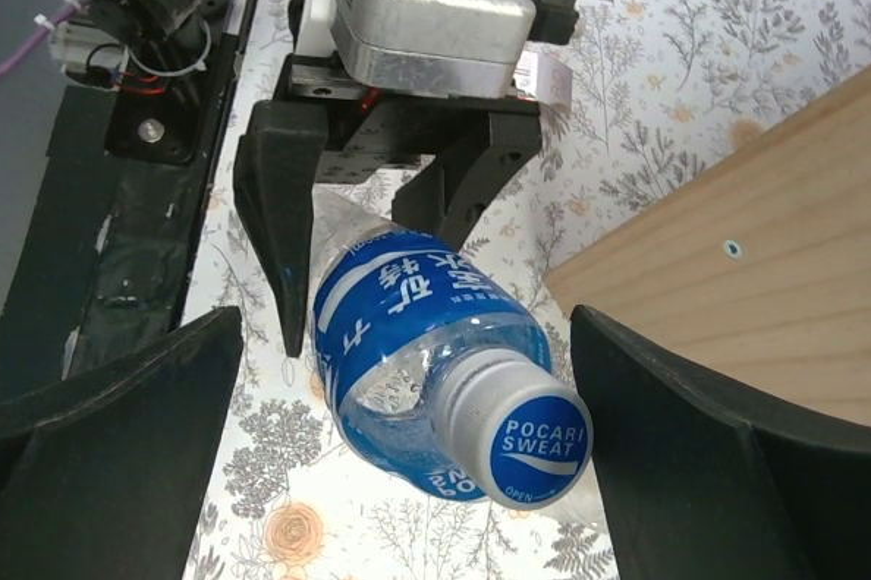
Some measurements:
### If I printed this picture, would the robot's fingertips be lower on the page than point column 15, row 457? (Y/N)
N

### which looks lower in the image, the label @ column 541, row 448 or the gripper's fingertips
the label @ column 541, row 448

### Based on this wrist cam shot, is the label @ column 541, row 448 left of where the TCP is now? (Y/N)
N

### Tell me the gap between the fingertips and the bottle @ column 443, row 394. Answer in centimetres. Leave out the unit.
2.6

